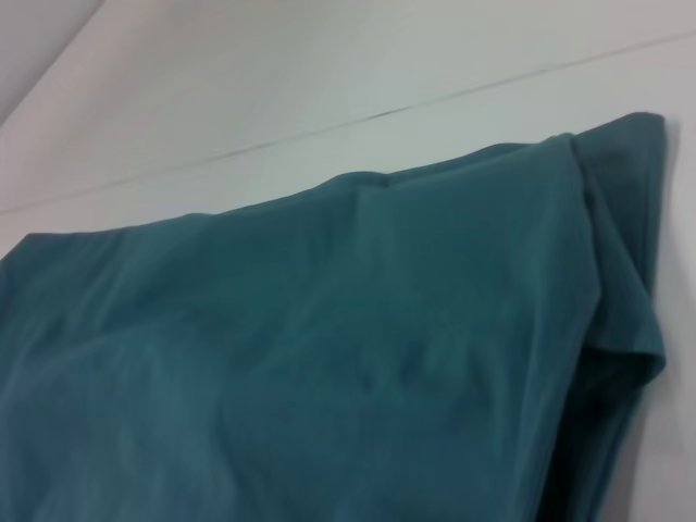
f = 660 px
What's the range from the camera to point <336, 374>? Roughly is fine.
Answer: 32 centimetres.
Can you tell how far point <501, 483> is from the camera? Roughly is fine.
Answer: 25 centimetres.
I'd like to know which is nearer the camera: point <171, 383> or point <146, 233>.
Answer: Point <171, 383>.
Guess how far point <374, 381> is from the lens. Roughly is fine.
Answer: 31 centimetres.
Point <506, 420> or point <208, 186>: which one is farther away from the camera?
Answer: Point <208, 186>.
